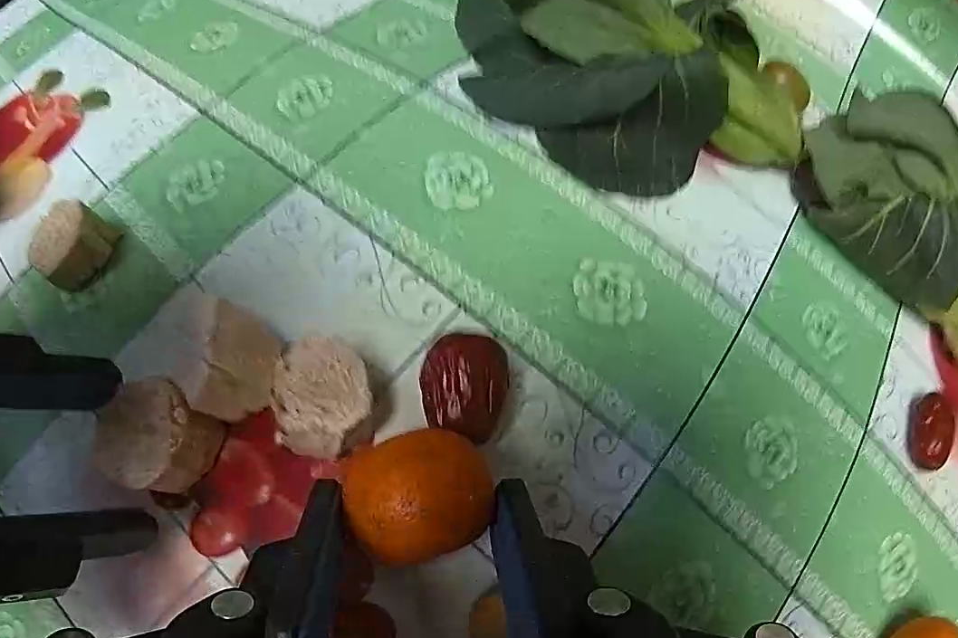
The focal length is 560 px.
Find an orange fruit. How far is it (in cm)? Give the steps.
Location: (416, 491)
Edges: (347, 521), (489, 470)
Apparent span = √((489 − 347)² + (521 − 470)²) = 151 px
Actual span ≈ 3.0 cm
Distance from the camera = focal length × actual span / apparent span = 560 × 3.0 / 151 = 11.1 cm
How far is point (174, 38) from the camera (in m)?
0.210
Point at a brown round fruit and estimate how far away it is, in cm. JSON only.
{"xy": [784, 75], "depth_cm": 16.8}
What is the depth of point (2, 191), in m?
0.181
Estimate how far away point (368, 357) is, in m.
0.149
